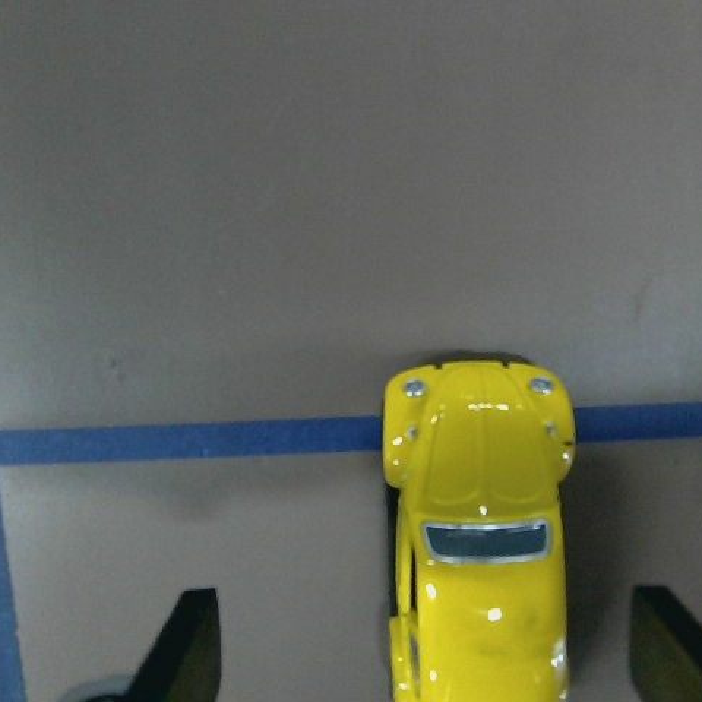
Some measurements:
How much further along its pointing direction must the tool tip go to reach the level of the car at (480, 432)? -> 0.6 cm.
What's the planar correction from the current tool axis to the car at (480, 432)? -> Right 1.3 cm, up 3.8 cm.
